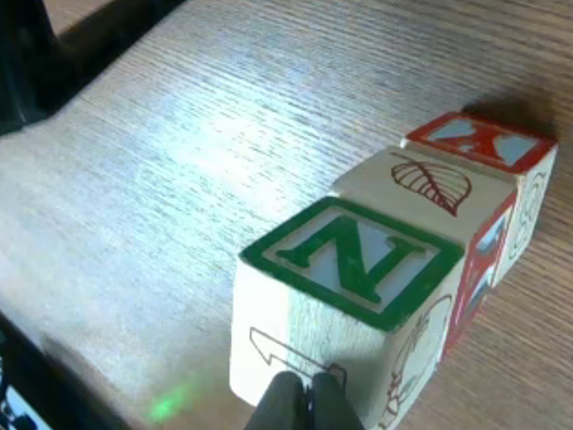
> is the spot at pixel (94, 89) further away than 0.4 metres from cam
No
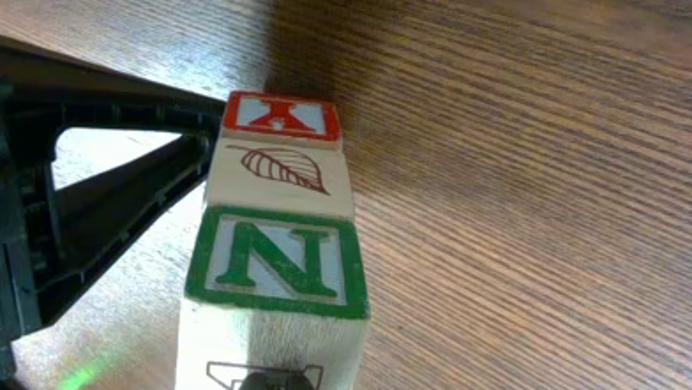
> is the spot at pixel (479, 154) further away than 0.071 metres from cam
Yes
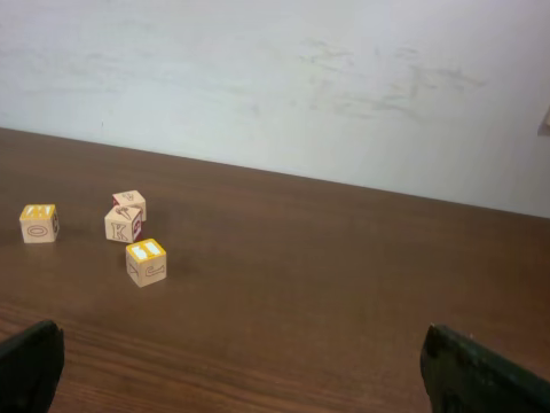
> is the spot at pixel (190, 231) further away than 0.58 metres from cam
No
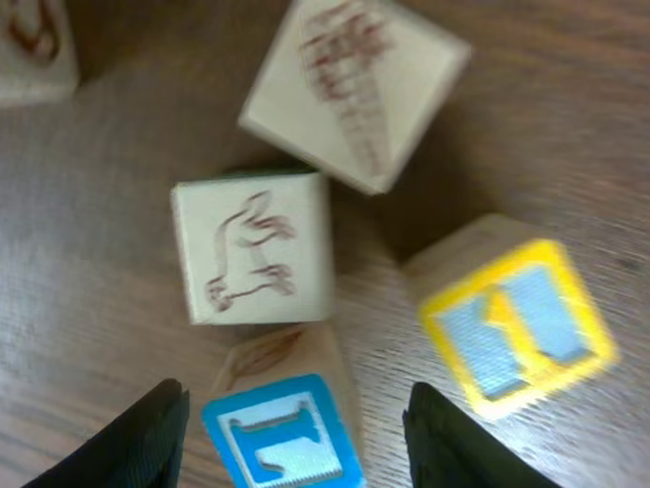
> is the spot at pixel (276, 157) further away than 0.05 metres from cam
Yes
